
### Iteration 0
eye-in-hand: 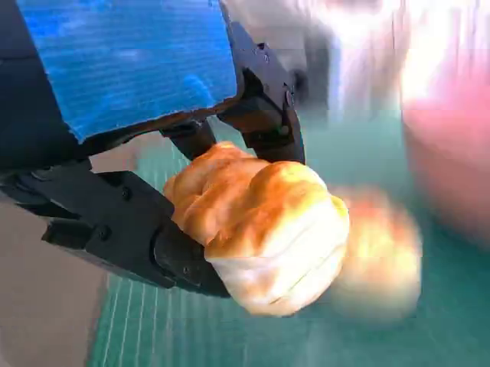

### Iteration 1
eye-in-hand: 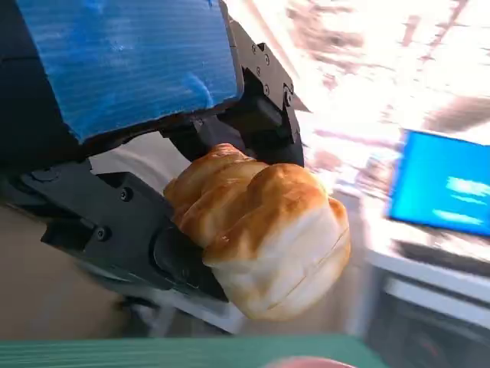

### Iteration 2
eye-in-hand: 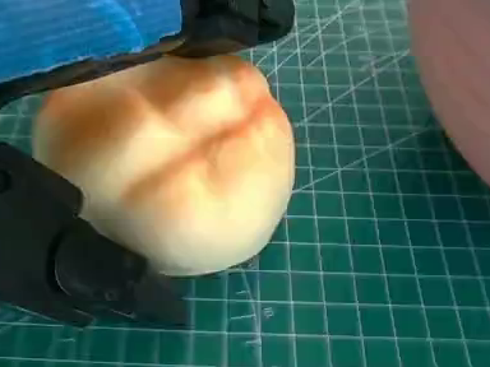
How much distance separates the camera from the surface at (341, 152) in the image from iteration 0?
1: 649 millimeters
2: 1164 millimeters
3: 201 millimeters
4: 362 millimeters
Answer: 4
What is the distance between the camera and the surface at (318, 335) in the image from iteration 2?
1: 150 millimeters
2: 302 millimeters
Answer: 1
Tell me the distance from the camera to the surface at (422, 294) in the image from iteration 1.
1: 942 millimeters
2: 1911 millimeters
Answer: 1
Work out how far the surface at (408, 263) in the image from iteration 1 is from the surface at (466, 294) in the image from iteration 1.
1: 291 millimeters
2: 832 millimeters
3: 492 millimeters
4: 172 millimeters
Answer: 4
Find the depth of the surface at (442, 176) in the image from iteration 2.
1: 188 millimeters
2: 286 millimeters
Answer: 1
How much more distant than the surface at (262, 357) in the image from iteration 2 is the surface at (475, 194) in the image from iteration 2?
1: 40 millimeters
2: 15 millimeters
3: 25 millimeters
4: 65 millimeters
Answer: 1
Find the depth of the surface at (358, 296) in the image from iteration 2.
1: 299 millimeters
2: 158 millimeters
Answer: 2
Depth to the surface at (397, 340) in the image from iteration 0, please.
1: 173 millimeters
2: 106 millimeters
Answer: 1
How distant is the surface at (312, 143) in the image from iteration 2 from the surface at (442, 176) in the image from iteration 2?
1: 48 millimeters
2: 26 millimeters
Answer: 1
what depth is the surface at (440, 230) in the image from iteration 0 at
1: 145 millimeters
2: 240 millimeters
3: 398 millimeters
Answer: 2
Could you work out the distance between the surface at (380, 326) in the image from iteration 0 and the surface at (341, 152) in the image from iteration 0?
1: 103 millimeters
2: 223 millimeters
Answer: 2
